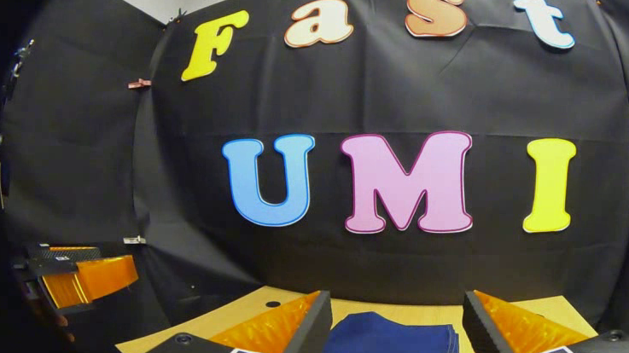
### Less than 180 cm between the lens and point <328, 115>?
Yes

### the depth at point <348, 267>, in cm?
84 cm

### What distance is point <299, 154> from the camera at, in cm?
87 cm

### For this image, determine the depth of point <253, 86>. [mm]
926 mm

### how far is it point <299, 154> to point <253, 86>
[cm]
34 cm

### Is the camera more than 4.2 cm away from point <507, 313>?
Yes

